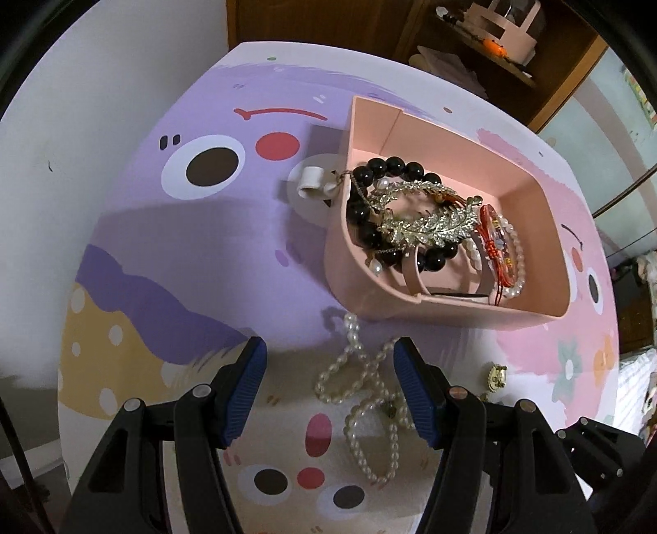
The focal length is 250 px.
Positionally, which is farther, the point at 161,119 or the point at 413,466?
the point at 161,119

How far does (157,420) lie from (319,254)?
0.118m

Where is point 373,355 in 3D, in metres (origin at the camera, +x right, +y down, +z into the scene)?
(0.025, 0.042, 0.132)

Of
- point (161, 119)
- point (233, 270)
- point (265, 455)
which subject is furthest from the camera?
point (161, 119)

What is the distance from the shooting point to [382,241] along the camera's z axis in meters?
0.137

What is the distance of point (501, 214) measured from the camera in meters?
0.185

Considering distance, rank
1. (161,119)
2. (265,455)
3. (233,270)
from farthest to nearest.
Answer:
(161,119) > (233,270) > (265,455)

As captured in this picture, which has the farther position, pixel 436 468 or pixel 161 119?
pixel 161 119

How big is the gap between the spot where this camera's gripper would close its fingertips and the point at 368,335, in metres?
0.024

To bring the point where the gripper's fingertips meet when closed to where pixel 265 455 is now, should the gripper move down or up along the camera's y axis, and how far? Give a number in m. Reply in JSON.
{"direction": "down", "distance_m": 0.058}

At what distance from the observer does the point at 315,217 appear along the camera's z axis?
0.506 ft

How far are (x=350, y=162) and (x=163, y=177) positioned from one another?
14.0cm

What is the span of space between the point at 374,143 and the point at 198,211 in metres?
0.133

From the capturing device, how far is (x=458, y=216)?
121 mm

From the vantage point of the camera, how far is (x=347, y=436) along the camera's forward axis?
11.6 centimetres

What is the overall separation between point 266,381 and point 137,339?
81 mm

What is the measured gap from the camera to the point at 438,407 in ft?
0.223

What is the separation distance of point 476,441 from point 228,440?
75 mm

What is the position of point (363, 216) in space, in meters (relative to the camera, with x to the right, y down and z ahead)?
(0.021, -0.036, 0.143)

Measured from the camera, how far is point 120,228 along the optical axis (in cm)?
13.1

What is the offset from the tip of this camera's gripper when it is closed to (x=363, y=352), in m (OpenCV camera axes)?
(0.020, 0.005, 0.001)

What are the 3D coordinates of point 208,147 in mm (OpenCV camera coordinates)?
(-92, -102, 162)

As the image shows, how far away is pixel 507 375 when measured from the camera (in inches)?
5.52

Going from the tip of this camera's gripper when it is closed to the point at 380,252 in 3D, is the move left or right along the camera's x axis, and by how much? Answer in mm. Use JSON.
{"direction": "right", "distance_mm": 30}

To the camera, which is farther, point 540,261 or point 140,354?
point 540,261

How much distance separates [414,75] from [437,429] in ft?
1.307

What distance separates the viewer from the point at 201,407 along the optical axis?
0.067 metres
